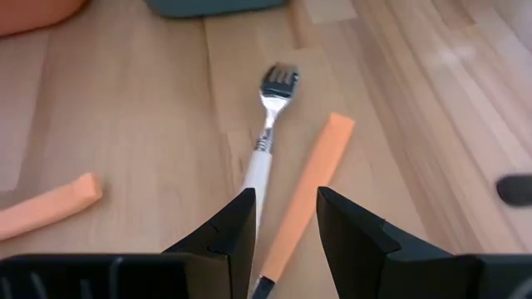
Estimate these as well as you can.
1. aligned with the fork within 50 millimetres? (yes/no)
yes
